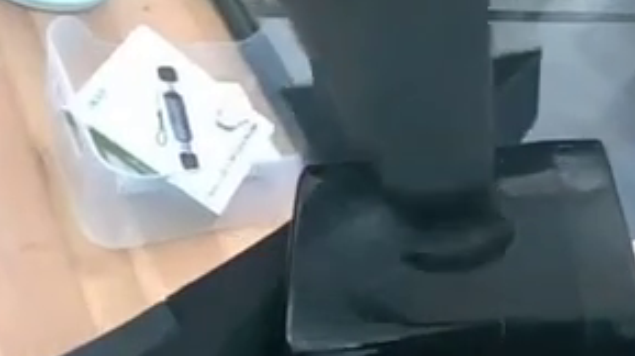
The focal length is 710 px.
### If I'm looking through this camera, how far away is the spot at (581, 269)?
8.3 cm or so.

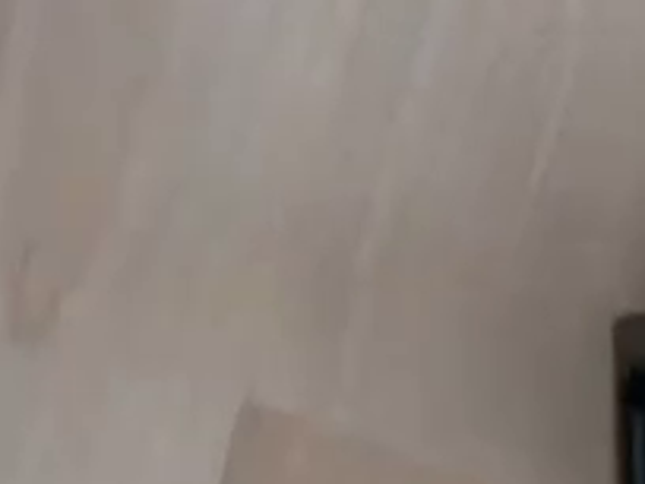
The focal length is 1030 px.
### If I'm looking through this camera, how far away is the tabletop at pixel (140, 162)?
16.4 cm or so.

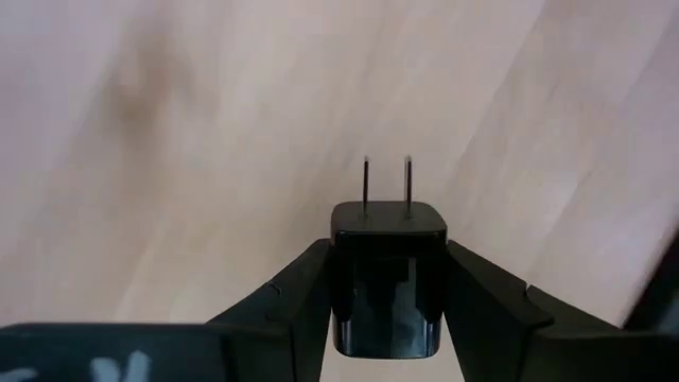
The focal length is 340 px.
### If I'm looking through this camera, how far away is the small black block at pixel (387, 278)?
9.2 cm or so.

